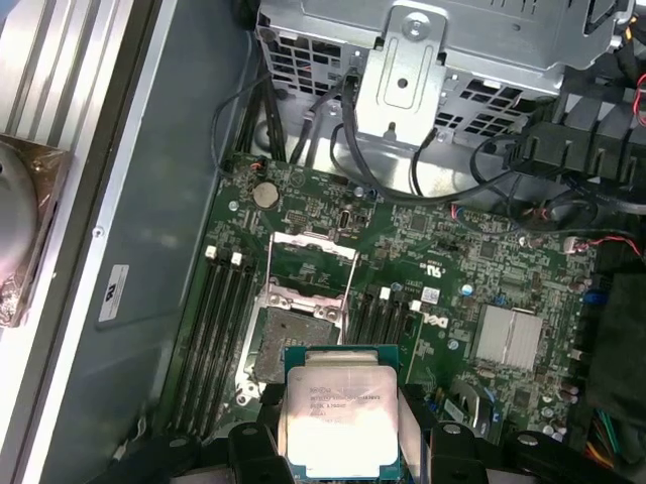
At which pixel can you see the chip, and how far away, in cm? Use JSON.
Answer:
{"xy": [338, 425], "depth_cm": 14.9}

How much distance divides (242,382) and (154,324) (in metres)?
0.08

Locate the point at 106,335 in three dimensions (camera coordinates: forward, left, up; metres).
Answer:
(0.212, 0.114, -0.047)

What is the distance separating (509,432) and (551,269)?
0.13 meters

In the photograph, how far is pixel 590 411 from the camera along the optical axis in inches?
11.18

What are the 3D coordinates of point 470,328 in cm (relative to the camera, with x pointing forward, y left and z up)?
(31.1, -11.7, -6.4)

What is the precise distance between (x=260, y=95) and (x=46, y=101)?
19.5 centimetres

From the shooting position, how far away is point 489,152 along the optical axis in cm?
33.5

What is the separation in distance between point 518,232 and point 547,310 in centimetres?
6.5

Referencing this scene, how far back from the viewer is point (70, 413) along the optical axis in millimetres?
199

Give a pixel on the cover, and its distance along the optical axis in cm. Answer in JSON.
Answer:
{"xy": [311, 239], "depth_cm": 26.8}

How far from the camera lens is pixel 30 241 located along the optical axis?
0.34m

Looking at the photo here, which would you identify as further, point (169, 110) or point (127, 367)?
point (127, 367)

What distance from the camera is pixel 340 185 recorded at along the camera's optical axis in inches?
12.63

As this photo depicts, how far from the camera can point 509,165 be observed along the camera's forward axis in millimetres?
267

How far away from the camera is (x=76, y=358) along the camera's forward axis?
0.563 feet

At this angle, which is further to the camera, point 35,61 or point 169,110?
point 35,61

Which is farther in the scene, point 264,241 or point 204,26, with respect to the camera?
point 264,241

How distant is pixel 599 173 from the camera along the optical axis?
0.796 feet
